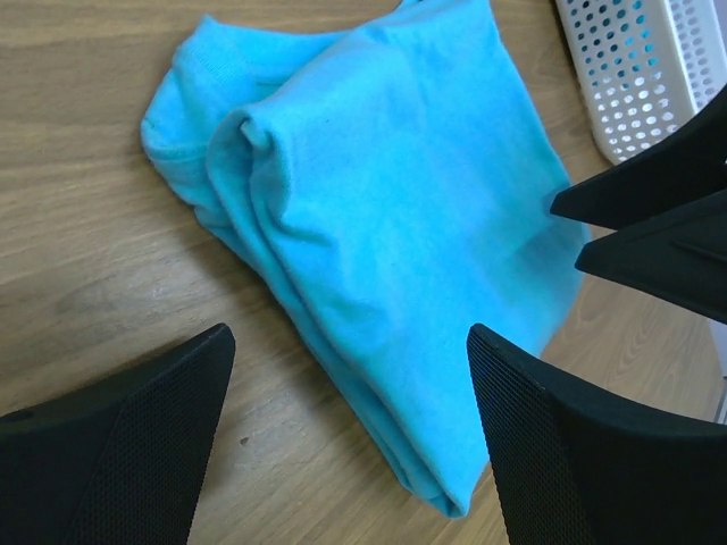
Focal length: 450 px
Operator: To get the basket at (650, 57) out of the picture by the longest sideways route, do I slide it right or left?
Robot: left
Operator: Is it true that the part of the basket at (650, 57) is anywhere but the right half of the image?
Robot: no
